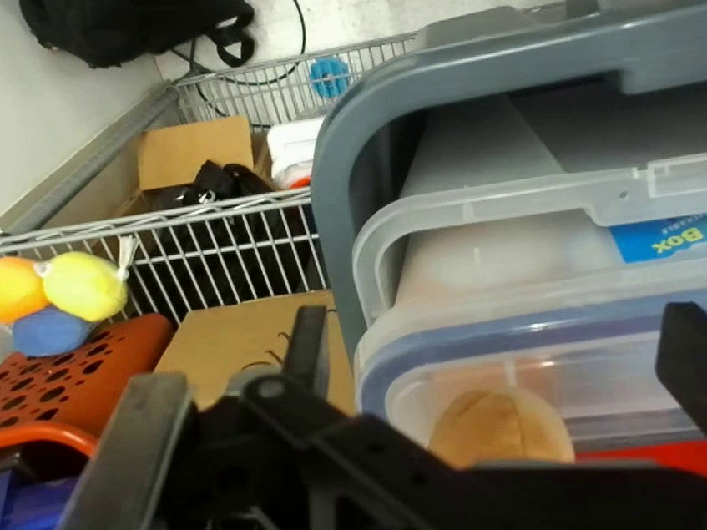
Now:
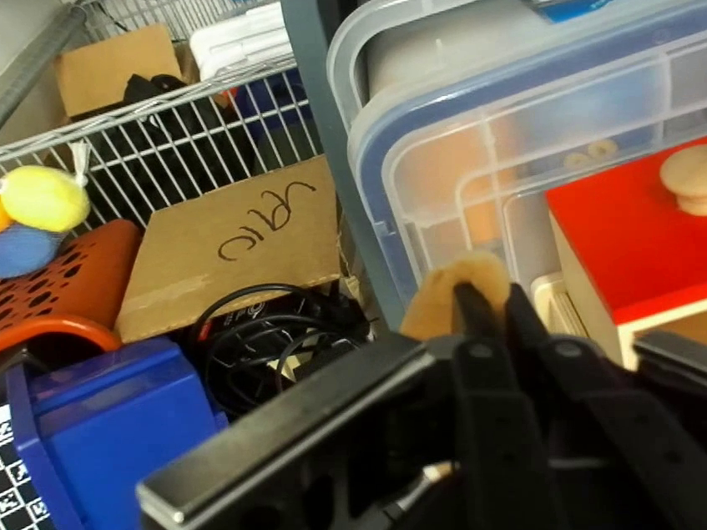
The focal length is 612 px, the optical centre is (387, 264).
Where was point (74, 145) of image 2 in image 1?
[123, 239]
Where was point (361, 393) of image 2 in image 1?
on the gripper
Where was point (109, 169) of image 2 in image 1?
[153, 264]
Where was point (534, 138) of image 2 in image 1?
[569, 394]
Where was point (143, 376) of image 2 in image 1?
hidden
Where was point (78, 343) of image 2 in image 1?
[74, 455]
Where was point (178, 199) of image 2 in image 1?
[216, 302]
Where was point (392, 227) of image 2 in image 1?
hidden
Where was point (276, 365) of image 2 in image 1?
hidden
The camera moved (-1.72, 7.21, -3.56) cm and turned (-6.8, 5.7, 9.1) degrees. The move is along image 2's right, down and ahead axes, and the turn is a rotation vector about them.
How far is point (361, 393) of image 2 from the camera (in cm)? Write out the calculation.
Match in image 1: it moves with the camera, so can't triangulate
Estimated depth ~ 11.1 cm
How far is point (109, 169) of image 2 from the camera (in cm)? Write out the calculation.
Match in image 1: (153, 264)
Lens distortion: small
Without the rotation = (153, 264) rotated by (6.8, -5.7, -9.1) degrees = (77, 234)
Disparity in y = 234 - 169 = 65 px
Pixels from centre = 234 - 264 = -30 px
Depth = (focal length * move down - pixels from centre * move ahead) / disparity = (612 * 7.21 - (-30) * (-3.56)) / 65 = (4412.52 - 106.8) / 65 = 4305.72 / 65 = 66.2 cm
